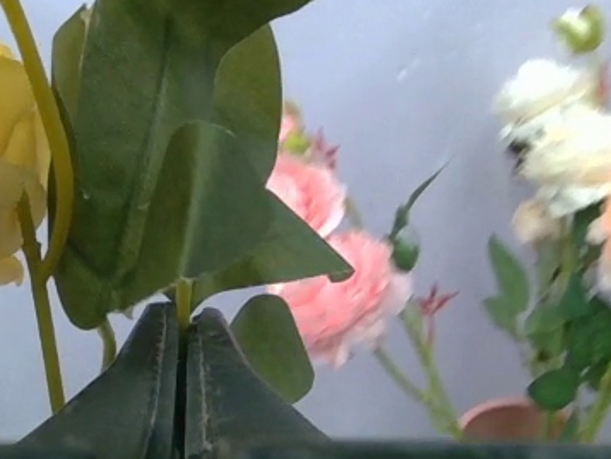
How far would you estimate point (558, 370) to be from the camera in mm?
471

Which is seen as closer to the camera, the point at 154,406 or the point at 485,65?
the point at 154,406

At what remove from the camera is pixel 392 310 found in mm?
395

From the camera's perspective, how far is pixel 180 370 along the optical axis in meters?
0.107

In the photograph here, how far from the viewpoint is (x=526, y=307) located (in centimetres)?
50.1

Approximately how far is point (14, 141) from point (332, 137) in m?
0.537

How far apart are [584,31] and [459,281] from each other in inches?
9.20

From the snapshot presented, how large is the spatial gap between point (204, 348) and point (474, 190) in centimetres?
54.7

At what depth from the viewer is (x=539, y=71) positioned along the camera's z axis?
22.27 inches

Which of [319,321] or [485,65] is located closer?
[319,321]

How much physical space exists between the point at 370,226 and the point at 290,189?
0.288 metres

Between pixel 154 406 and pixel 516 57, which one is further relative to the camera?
pixel 516 57

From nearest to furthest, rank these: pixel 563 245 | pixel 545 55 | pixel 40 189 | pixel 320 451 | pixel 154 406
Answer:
pixel 320 451 < pixel 154 406 < pixel 40 189 < pixel 563 245 < pixel 545 55

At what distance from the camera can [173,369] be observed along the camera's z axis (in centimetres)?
10.5

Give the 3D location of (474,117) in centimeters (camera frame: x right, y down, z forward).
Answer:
(13.0, -8.8, 60.7)

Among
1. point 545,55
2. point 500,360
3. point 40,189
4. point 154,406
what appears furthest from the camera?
point 500,360

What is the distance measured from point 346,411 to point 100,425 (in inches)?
28.45

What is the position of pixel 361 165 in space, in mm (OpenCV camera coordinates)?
(45, -55, 646)

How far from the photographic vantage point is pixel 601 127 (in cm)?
45.1

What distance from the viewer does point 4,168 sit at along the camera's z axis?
0.338 ft

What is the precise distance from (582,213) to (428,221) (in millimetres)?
205

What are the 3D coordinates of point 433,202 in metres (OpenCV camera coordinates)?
(0.106, -0.022, 0.651)

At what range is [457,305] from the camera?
69.6cm
